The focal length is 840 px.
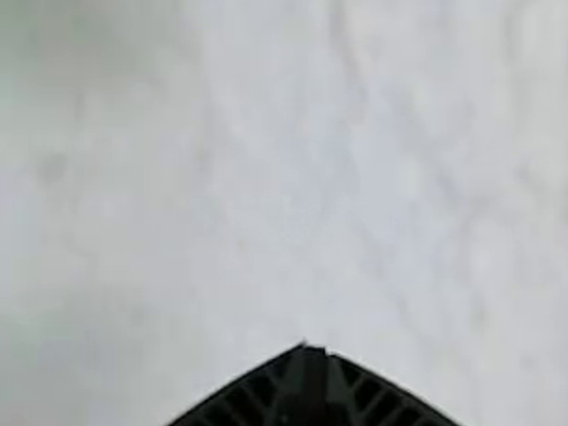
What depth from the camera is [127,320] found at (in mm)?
192

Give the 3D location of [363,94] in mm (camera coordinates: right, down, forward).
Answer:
(16, -24, 168)

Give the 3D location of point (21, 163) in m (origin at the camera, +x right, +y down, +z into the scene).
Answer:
(-0.053, -0.010, 0.179)

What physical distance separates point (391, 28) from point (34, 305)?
98 millimetres

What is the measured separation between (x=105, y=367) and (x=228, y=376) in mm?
28

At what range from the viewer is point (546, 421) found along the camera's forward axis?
0.639 feet

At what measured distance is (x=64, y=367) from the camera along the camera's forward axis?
0.648 ft

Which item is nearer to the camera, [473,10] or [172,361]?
[473,10]

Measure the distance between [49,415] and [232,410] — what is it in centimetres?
10.1

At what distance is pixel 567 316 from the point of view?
184 mm

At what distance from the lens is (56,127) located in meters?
0.18

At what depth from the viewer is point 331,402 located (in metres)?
0.12

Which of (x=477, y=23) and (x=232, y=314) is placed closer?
(x=477, y=23)

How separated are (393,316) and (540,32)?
68 mm

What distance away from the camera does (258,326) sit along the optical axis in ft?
0.62

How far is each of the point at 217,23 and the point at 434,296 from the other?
0.241 feet

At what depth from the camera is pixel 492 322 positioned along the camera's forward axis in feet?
0.61

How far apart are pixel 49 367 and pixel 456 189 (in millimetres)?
101

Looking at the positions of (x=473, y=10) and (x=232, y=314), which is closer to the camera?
(x=473, y=10)

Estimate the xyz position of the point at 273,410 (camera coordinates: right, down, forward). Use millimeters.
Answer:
(-1, 27, 116)

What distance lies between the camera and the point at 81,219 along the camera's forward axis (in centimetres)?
18.3
